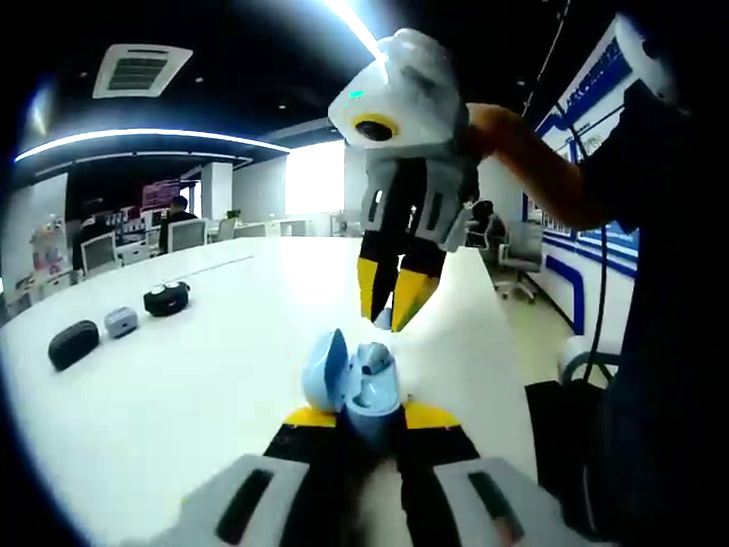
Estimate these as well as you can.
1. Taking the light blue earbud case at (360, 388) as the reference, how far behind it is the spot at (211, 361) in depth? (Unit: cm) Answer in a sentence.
Subtracting the depth of the light blue earbud case at (360, 388) from that of the spot at (211, 361) gives 5.7 cm.
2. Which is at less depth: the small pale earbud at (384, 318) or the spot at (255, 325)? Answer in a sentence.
Of the small pale earbud at (384, 318) and the spot at (255, 325), the shallower in depth is the small pale earbud at (384, 318).
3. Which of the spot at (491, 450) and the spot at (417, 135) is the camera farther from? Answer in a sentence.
Ranking the spot at (491, 450) and the spot at (417, 135) by depth, the farther comes out as the spot at (417, 135).
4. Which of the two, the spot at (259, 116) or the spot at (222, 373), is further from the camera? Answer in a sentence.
Between the spot at (259, 116) and the spot at (222, 373), the greater distance from the camera belongs to the spot at (259, 116).
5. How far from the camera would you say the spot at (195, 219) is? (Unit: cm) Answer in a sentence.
The spot at (195, 219) sits 170.8 cm from the camera.
